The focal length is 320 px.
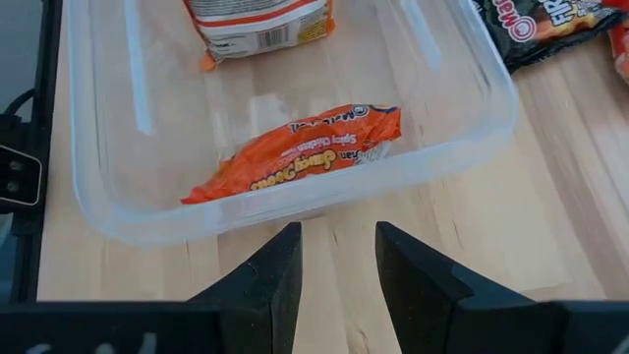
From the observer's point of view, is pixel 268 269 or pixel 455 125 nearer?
pixel 268 269

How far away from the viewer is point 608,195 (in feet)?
0.901

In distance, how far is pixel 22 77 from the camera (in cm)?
31.6

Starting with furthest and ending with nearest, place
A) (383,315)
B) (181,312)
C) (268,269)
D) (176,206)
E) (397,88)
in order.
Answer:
(397,88), (176,206), (383,315), (268,269), (181,312)

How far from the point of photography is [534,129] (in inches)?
11.58

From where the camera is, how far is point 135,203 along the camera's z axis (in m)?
0.278

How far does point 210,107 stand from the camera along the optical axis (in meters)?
0.306

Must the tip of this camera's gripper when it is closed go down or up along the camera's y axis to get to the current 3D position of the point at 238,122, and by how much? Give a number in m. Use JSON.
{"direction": "up", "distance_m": 0.071}

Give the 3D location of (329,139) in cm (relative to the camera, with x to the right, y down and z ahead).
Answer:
(1.0, -2.3, 19.0)

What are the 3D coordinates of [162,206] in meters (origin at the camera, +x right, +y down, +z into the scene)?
(-0.130, 0.024, 0.276)

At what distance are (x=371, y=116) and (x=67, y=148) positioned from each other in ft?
0.925

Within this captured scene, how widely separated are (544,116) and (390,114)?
0.650ft

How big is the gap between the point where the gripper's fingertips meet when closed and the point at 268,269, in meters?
0.043

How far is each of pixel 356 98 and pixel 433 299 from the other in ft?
0.855

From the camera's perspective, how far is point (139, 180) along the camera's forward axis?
28.4 cm

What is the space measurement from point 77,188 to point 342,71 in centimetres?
26.5

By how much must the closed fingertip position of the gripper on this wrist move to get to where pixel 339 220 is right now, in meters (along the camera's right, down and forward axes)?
(0.012, 0.017, 0.161)

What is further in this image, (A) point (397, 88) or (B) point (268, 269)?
(A) point (397, 88)

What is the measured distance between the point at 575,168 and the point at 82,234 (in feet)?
1.424

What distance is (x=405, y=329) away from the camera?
8.3cm

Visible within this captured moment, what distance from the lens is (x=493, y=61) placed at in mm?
315

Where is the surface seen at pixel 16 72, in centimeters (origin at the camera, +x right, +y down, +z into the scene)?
(-29.6, -10.7, 31.8)

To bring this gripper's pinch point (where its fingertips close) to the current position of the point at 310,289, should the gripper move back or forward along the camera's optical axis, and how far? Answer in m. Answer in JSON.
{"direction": "forward", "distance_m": 0.145}

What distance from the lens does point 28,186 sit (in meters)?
0.261

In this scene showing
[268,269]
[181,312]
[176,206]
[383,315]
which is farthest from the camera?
[176,206]

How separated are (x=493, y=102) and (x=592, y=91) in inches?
3.87

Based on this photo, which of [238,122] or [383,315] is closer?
[383,315]
